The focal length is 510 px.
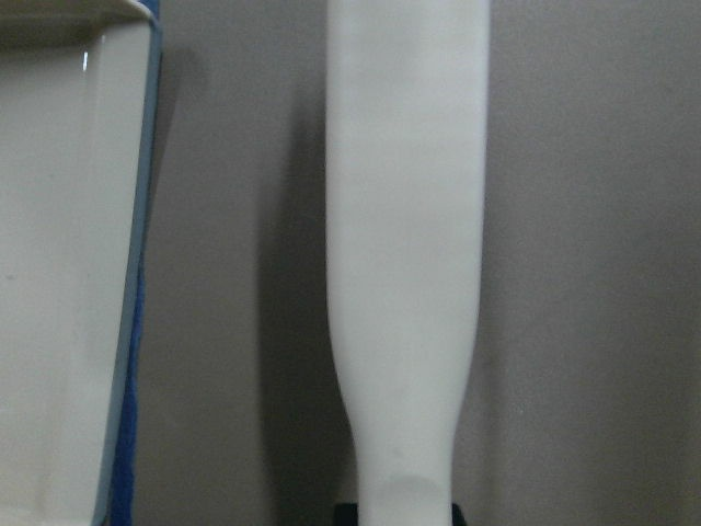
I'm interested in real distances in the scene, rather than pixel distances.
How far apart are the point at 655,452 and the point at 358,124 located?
20.3 centimetres

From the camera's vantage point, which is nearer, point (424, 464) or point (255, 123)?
point (424, 464)

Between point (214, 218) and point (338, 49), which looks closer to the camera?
point (338, 49)

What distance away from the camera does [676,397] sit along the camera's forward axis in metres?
0.222

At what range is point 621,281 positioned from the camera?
223 mm

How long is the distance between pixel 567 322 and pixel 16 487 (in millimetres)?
252

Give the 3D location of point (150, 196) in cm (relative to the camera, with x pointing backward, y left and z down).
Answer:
(-22.5, 8.9, -2.9)

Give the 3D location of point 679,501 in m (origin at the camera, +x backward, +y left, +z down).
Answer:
(-0.222, -0.144, 0.106)

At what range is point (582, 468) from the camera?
22.2 cm

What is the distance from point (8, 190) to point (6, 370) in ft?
0.261

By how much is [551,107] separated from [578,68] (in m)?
0.021

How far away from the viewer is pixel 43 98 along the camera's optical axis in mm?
223

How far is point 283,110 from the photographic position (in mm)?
224

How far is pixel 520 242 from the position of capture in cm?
22.4

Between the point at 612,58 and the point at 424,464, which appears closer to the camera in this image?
the point at 424,464

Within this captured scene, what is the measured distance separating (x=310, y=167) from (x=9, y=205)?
0.439ft

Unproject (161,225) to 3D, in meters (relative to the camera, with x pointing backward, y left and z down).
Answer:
(-0.224, 0.084, -0.016)

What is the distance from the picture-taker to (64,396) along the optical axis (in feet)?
0.723

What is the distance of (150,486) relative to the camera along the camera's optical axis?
22.3 cm

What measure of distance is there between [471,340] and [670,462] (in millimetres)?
162

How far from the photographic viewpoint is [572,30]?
0.224 meters
